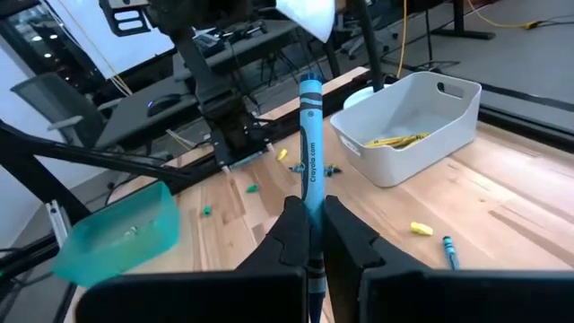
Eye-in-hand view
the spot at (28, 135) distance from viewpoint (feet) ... 1.7
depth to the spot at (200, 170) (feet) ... 2.1
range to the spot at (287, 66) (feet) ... 11.4
